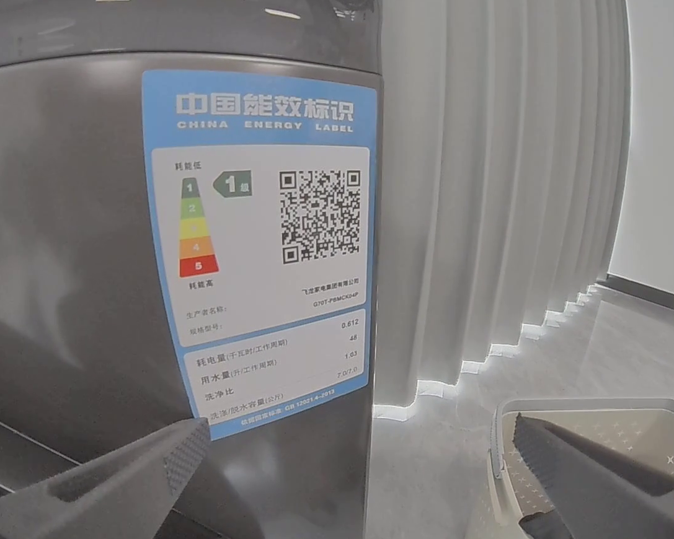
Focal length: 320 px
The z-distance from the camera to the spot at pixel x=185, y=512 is 10.4 cm.
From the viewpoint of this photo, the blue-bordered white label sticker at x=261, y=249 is 9.2 cm away.
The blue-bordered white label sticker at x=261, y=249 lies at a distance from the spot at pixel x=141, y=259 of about 3.3 cm.
